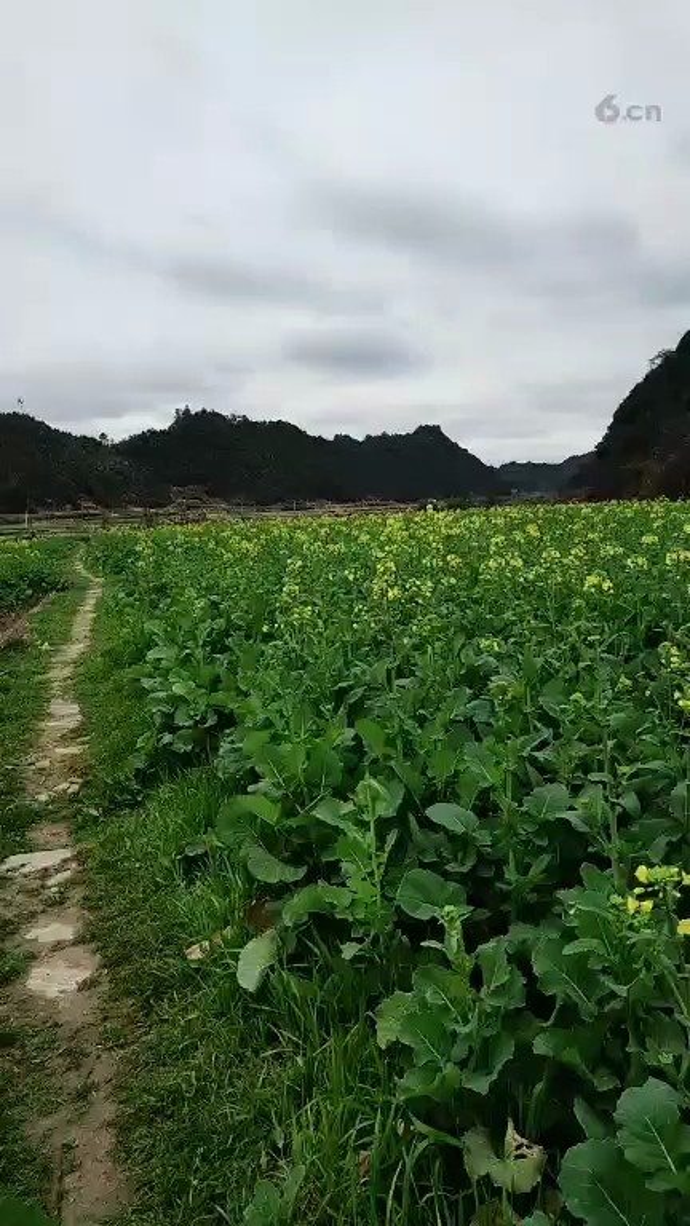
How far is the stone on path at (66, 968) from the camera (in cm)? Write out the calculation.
Edges: (27, 990), (98, 955)
True size ≈ 33.0 cm
Apparent size = √((98 - 27)² + (990 - 955)²) = 79 px
Focal length ≈ 900 px
Depth = focal length · true size / apparent size = 900 · 33.0 / 79 = 375.9 cm
